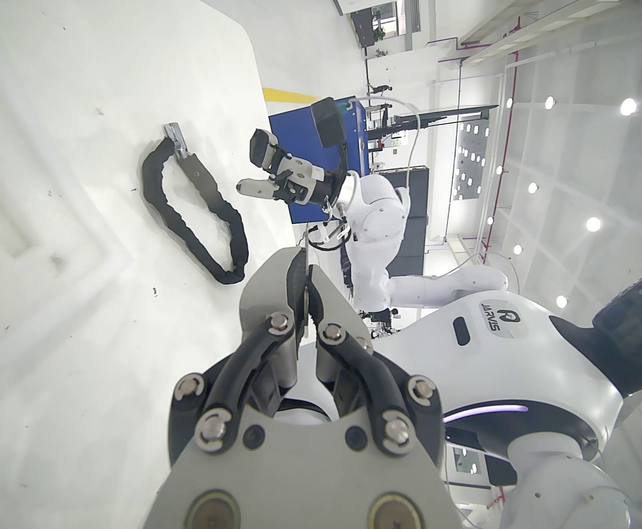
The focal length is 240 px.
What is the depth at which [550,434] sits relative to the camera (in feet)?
0.977

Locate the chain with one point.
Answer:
(237,242)

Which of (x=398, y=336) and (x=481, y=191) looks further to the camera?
(x=481, y=191)

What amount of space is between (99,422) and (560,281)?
666.5 cm

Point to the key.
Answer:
(307,263)

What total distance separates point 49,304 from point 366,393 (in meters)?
0.232

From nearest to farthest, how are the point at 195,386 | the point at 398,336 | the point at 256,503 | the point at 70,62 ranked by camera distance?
the point at 256,503 → the point at 195,386 → the point at 70,62 → the point at 398,336

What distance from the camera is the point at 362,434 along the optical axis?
0.197ft

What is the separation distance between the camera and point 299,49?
8.405 feet

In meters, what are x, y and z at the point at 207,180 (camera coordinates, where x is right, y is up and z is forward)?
(-0.161, 0.144, 0.385)

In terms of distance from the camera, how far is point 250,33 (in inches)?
66.83

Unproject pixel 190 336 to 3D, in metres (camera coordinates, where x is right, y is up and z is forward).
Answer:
(-0.173, -0.102, 0.353)

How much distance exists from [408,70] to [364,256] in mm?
7558

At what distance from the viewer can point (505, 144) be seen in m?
5.508

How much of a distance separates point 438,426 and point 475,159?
7.490 meters

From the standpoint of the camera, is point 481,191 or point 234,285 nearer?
point 234,285

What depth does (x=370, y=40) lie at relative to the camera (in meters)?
5.262

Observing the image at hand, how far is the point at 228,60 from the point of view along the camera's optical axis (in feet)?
1.500

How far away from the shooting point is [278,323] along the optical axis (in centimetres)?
8.9
